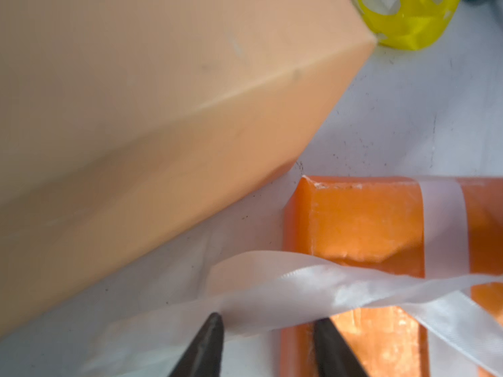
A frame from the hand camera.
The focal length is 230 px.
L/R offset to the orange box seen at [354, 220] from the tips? right 3.8 centimeters
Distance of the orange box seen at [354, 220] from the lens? about 10.4 centimeters
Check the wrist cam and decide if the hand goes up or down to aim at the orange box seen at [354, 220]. up
